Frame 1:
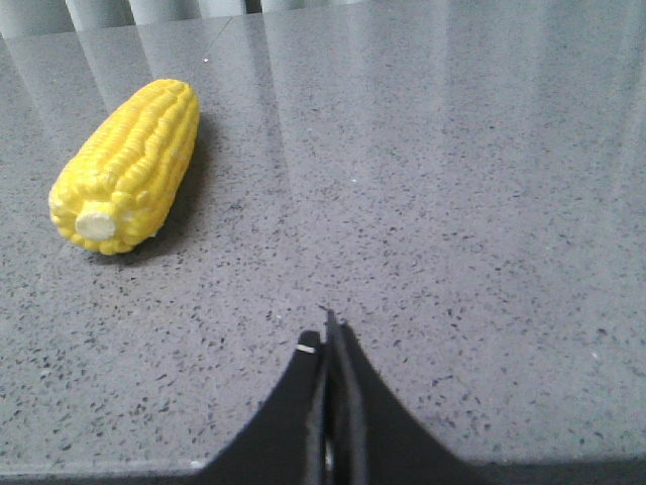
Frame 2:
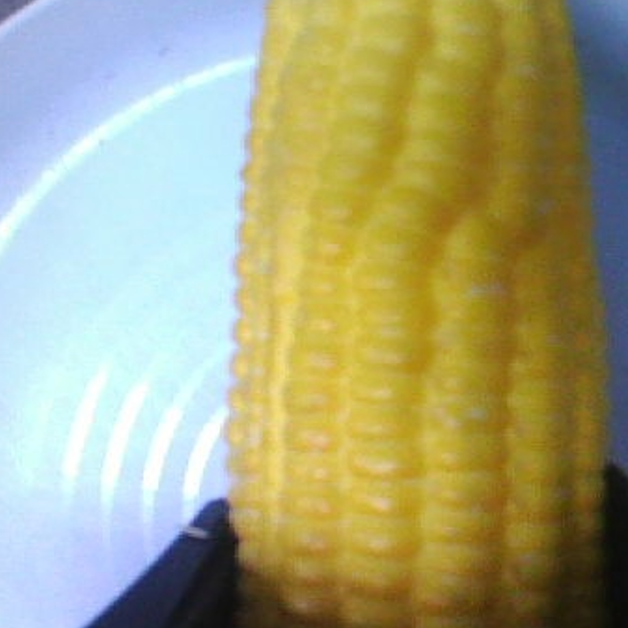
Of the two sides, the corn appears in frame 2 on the right.
